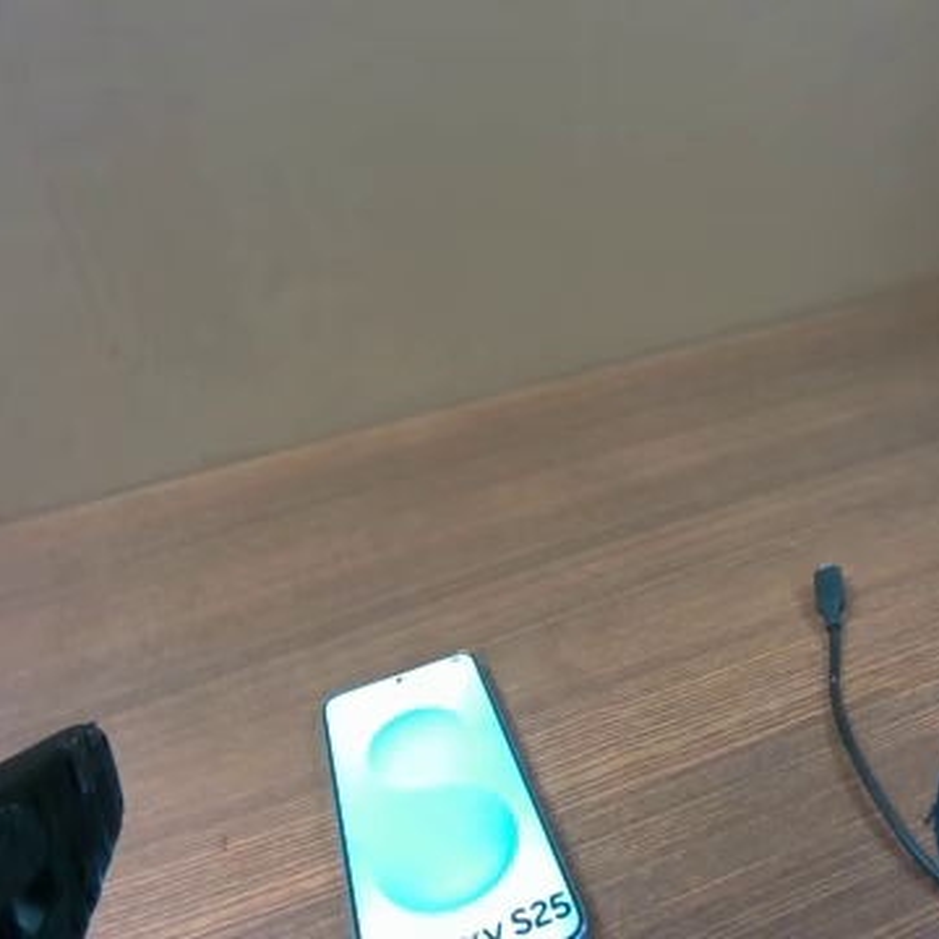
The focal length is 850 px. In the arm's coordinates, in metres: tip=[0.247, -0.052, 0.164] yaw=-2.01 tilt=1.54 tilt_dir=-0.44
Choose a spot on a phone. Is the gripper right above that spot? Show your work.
Phone: pixel (449, 849)
Spot straight below the gripper: below the image
Gap right in the image ≈ -0.055 m
Gap up in the image ≈ 0.126 m
Image right, in the arm's axes = (cos(yaw), sin(yaw)) = (cos(-2.01), sin(-2.01)) = (-0.425, -0.905)
Image up, in the arm's axes = (-sin(yaw), cos(yaw)) = (0.905, -0.425)
Move = gap right * image right + gap up * image up = -0.055 * (-0.425, -0.905) + 0.126 * (0.905, -0.425) = (0.137, -0.004) m
Goal = tip + move = (0.247, -0.052) + (0.137, -0.004) = (0.384, -0.056) m
Length of the move = sqrt(0.137^2 + (-0.004)^2) = 0.137 m
Lined up (within 0.02 m)? 0.137 >= 0.02, so no
